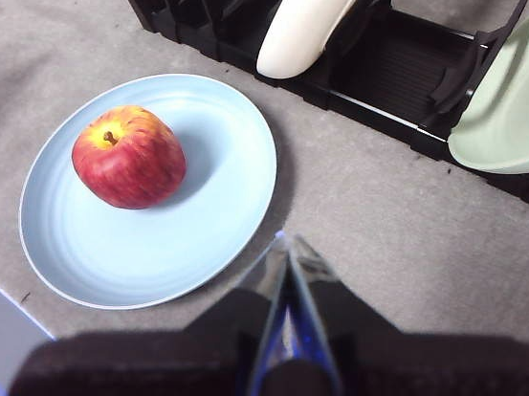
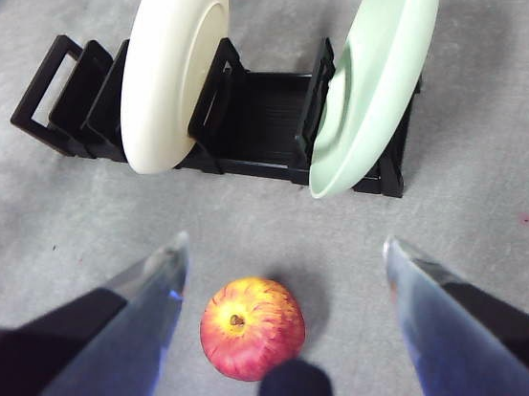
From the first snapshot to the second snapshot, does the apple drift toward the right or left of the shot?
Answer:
right
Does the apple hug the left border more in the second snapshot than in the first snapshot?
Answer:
no
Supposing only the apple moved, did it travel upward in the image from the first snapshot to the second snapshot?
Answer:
no
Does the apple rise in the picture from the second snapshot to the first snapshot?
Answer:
yes
